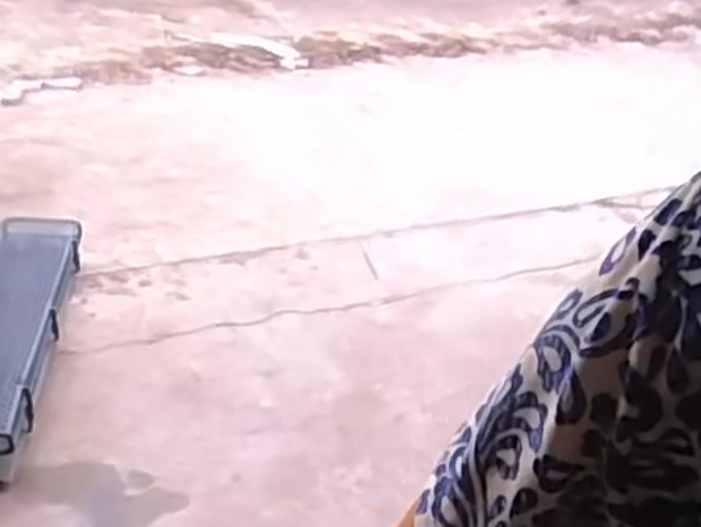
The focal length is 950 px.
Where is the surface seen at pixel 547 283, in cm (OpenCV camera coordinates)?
(40.4, 4.0, 195.3)

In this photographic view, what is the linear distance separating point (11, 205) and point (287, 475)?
3.739 ft

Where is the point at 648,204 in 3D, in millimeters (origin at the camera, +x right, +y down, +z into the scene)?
(717, -142, 2294)

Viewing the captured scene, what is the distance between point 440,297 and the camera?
1916 mm

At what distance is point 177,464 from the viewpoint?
1.46m

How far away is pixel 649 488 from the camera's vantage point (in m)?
0.28

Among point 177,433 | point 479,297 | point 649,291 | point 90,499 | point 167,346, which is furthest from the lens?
point 479,297

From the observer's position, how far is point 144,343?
1.71 metres

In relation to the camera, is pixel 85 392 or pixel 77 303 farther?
pixel 77 303

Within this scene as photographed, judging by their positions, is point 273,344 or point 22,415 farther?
point 273,344

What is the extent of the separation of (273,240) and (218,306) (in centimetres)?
26.1

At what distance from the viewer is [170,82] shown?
113.54 inches

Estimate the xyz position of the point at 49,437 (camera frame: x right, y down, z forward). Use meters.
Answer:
(-0.455, 0.263, 1.420)

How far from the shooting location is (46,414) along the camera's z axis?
1449 millimetres

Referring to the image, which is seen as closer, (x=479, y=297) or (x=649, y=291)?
(x=649, y=291)

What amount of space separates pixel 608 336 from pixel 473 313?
1592 millimetres

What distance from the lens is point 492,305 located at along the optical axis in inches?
75.98

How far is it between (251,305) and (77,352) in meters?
0.35

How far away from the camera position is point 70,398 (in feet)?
4.99

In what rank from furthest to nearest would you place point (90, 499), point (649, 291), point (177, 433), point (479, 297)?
point (479, 297) → point (177, 433) → point (90, 499) → point (649, 291)

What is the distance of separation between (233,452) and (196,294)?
1.430 feet

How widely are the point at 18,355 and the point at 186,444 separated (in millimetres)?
323

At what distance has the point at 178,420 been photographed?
1552mm
